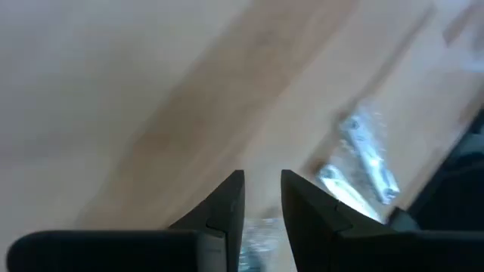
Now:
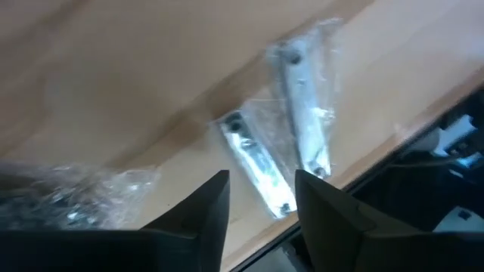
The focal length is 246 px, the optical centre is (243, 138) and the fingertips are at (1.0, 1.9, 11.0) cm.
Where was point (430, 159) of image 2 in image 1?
[481, 157]
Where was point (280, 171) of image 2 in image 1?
[361, 198]
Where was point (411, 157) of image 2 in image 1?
[463, 160]
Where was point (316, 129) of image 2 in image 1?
[378, 163]
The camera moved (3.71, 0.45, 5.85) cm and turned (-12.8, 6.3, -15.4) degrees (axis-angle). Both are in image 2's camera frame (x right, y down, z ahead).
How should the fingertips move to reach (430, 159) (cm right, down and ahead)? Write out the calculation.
Match in image 1: (481, 157)
Lens distortion: small
With the camera's turn undone = (481, 157) rotated by (12.8, -6.3, 15.4) degrees = (425, 156)
Shift in x = 425 − 430 = -5 px, too small to triangulate
Depth by eye ≈ 21.0 cm
Right of the camera ≈ 16.2 cm
Down from the camera ≈ 1.8 cm
Offset = (right, down, depth) − fingertips = (16.2, 1.8, 21.0) − (1.0, 1.9, 11.0) = (15.2, -0.1, 10.0) cm
Would the fingertips close on that exact spot? no
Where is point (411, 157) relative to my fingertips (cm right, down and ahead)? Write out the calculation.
Match in image 1: (463, 160)
Lens distortion: small
With the camera's turn undone = (463, 160) rotated by (12.8, -6.3, 15.4) degrees = (410, 155)
Shift in y = 155 − 157 = -2 px, too small to triangulate
Depth by eye ≈ 21.4 cm
Right of the camera ≈ 14.8 cm
Down from the camera ≈ 1.7 cm
Offset = (right, down, depth) − fingertips = (14.8, 1.7, 21.4) − (1.0, 1.9, 11.0) = (13.8, -0.2, 10.4) cm
Would the fingertips close on that exact spot? no
